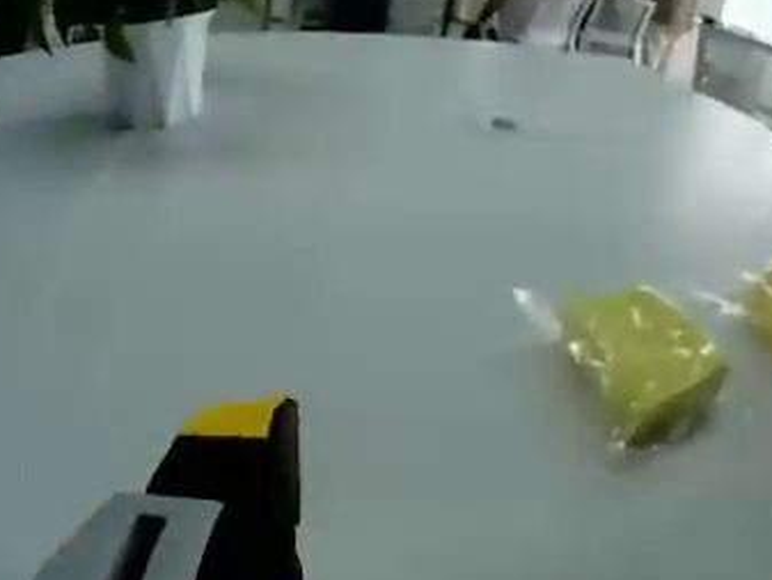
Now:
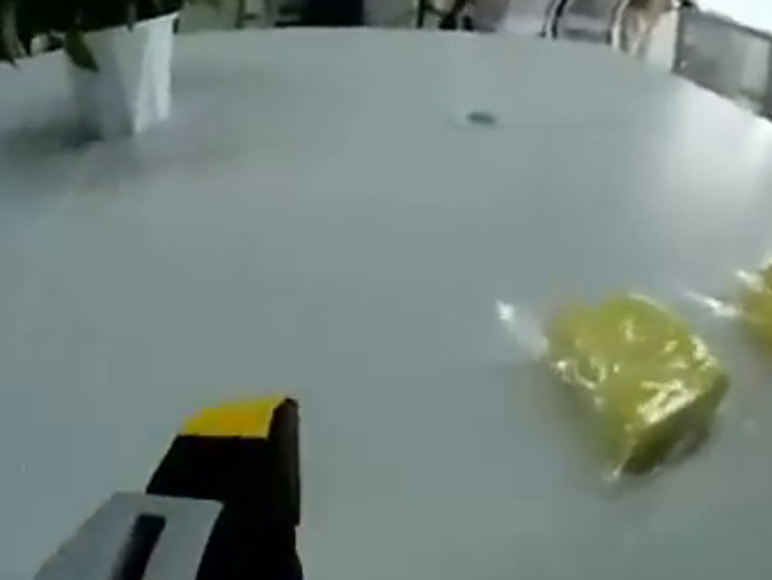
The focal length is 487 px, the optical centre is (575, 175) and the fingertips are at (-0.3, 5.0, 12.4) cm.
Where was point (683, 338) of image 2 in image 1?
[688, 328]
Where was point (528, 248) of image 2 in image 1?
[544, 245]
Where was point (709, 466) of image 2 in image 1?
[708, 450]
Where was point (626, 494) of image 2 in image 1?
[628, 471]
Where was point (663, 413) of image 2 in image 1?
[666, 395]
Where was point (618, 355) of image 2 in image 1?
[626, 338]
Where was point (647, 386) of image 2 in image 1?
[651, 368]
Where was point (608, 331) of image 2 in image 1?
[617, 316]
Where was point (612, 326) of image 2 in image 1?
[621, 312]
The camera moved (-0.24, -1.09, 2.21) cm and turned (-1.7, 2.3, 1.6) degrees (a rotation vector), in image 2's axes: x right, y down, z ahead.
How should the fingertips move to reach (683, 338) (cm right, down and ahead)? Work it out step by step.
In image 1: (688, 328)
Lens distortion: small
Corrected for the turn = (688, 328) rotated by (1.7, -2.3, -1.6) degrees = (671, 308)
Shift in y = 308 - 338 = -30 px
Pixels from centre = 308 - 175 = 133 px
Depth = (focal length * move down - pixels from centre * move ahead) / shift = (487 * (-1.09) - 133 * 2.21) / (-30) = (-530.83 - 293.93) / (-30) = -824.76 / (-30) = 27.5 cm
Right of the camera: about 6.5 cm
Down from the camera: about 9.7 cm
From the fingertips = (right, down, depth) - fingertips = (6.5, 9.7, 27.5) - (-0.3, 5.0, 12.4) = (6.8, 4.7, 15.1) cm
Is that point where the fingertips would close? no
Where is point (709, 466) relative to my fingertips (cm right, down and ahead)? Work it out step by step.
In image 1: (708, 450)
Lens distortion: too large to triangulate
Depth by eye: about 22.5 cm
Right of the camera: about 7.3 cm
Down from the camera: about 15.9 cm
From the fingertips = (right, down, depth) - fingertips = (7.3, 15.9, 22.5) - (-0.3, 5.0, 12.4) = (7.6, 10.9, 10.1) cm
Is that point where the fingertips would close? no
